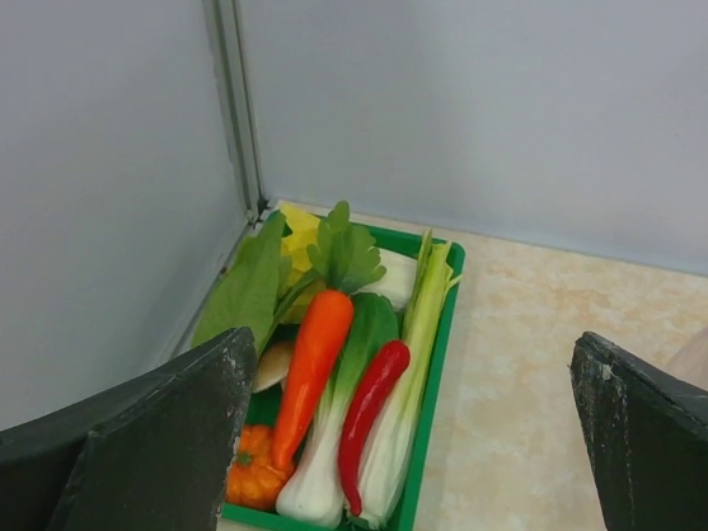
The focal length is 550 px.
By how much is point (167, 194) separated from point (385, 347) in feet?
0.972

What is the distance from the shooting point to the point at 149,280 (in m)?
0.615

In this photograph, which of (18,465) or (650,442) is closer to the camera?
(18,465)

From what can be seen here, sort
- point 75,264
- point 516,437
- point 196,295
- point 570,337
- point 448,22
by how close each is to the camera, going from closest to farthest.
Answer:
point 75,264
point 516,437
point 448,22
point 570,337
point 196,295

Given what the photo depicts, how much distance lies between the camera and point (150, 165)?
579mm

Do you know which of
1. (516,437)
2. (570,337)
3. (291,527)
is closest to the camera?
(291,527)

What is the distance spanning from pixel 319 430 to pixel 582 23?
48.4cm

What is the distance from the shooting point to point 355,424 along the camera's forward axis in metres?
0.482

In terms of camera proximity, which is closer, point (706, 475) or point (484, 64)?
point (706, 475)

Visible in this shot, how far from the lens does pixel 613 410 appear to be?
0.112 metres

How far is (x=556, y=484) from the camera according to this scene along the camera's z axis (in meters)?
0.510

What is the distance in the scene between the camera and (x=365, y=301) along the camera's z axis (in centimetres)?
56.5

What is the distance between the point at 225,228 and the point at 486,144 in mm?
371

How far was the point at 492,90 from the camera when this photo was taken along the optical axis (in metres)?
0.630

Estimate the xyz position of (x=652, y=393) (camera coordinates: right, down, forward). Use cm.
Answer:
(5.4, 2.3, 9.4)

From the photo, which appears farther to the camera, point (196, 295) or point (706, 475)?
point (196, 295)

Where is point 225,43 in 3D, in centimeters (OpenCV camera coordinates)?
(-14.8, -25.9, 66.0)

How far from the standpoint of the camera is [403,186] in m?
0.761

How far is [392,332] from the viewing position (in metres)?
0.541

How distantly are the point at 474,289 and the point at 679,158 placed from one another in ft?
0.956

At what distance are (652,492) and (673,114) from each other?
620 mm

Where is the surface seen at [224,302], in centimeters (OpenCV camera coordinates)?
(-12.0, 3.5, 52.8)

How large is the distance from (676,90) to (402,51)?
0.308m
